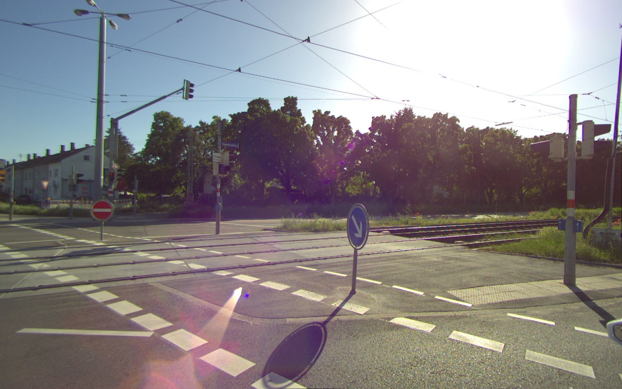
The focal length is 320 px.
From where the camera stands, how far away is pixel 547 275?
20.2ft

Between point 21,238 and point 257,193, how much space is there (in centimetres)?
3951

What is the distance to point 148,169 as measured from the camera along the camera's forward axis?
33146 millimetres

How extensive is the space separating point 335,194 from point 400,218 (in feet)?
108

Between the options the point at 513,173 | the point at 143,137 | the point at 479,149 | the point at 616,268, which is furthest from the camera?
the point at 143,137

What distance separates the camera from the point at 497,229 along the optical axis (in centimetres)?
1546

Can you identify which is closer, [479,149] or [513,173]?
[513,173]

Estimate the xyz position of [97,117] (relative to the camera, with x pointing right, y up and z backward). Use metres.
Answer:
(-13.70, 4.85, -20.28)

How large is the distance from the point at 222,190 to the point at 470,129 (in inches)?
1716

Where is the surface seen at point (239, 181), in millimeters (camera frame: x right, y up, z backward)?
(-11332, 2335, -48670)

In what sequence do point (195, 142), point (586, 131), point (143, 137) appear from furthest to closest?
point (143, 137) > point (195, 142) > point (586, 131)

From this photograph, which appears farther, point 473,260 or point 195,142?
point 195,142

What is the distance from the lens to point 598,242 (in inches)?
328

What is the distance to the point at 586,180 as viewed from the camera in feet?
186

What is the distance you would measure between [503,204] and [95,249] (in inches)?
1874

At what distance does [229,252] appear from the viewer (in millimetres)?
7875

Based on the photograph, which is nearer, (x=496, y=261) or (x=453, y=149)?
(x=496, y=261)

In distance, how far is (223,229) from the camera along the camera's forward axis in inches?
532

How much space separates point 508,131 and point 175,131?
56549 mm

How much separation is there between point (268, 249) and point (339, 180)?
155 feet

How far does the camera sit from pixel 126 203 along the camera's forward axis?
36600 millimetres

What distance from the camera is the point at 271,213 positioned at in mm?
28455

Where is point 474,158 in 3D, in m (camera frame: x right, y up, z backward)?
(25.24, 5.76, -49.96)
